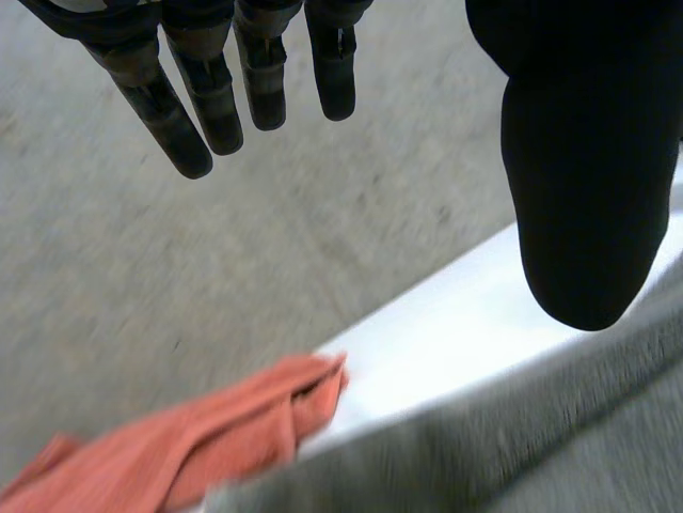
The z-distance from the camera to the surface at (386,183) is 0.62 m.
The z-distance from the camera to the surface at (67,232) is 0.48 m.
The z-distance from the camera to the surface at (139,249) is 0.50 m.
